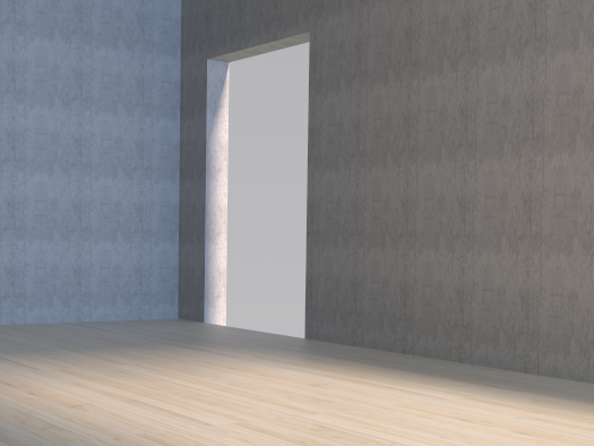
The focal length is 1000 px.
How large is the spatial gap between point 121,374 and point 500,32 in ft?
8.57

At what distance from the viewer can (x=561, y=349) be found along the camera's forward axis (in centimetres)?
485

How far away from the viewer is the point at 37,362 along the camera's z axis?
535 centimetres

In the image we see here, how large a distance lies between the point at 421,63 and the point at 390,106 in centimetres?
36

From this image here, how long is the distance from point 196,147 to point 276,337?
6.64ft

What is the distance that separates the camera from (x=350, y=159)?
6400 mm

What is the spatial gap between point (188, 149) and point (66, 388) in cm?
405

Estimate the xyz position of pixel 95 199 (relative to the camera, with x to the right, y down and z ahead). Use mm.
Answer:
(-1544, -172, 8007)

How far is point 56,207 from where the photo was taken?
25.7 ft

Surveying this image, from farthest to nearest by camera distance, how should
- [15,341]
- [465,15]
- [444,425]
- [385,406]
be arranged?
[15,341], [465,15], [385,406], [444,425]

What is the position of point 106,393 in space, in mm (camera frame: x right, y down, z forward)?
(-799, 722, 4317)

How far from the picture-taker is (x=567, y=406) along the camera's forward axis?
3.99 meters

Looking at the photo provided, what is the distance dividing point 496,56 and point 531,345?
1547mm

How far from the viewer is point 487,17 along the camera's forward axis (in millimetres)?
5381

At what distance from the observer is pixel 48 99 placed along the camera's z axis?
308 inches

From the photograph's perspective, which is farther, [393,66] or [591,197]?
[393,66]

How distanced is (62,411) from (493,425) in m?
1.62

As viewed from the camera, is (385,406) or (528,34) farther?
(528,34)

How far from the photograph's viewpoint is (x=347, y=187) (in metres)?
6.41

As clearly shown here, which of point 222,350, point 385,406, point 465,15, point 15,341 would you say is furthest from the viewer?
point 15,341

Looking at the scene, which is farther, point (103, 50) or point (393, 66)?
point (103, 50)

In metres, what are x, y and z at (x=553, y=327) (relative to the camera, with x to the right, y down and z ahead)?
(1.28, 0.52, 4.90)

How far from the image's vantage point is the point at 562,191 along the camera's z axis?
488cm
